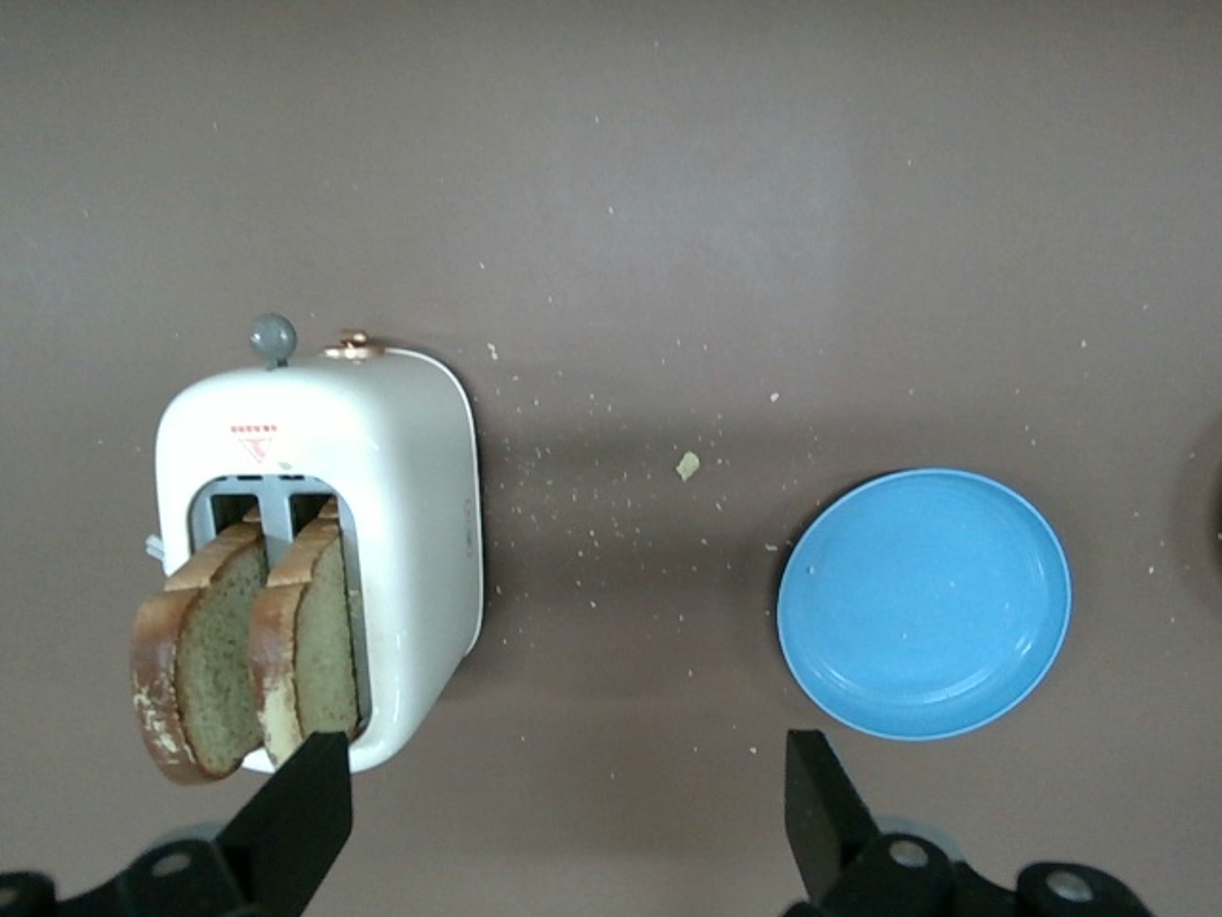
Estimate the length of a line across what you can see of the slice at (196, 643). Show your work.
Physical span ≈ 10.4 cm
Opposite edges: (192, 782), (200, 549)
Span in pixels = √((200 − 192)² + (782 − 549)²) = 233 px
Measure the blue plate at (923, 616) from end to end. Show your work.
Physical span ≈ 19.5 cm
Opposite edges: (779, 603), (1070, 603)
Span in pixels = 1070 − 779 = 291 px
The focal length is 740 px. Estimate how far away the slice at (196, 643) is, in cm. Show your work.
Depth = focal length × physical span / span in pixels = 740 × 10.4 / 233 = 33.0 cm
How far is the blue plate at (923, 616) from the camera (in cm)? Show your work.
Depth = focal length × physical span / span in pixels = 740 × 19.5 / 291 = 49.6 cm
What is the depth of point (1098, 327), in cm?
48.1
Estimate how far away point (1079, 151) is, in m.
0.46
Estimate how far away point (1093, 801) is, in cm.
55.2
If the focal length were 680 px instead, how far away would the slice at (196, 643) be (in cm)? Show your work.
Depth = focal length × physical span / span in pixels = 680 × 10.4 / 233 = 30.4 cm
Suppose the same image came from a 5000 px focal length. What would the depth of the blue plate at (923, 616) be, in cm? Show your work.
Depth = focal length × physical span / span in pixels = 5000 × 19.5 / 291 = 335.1 cm
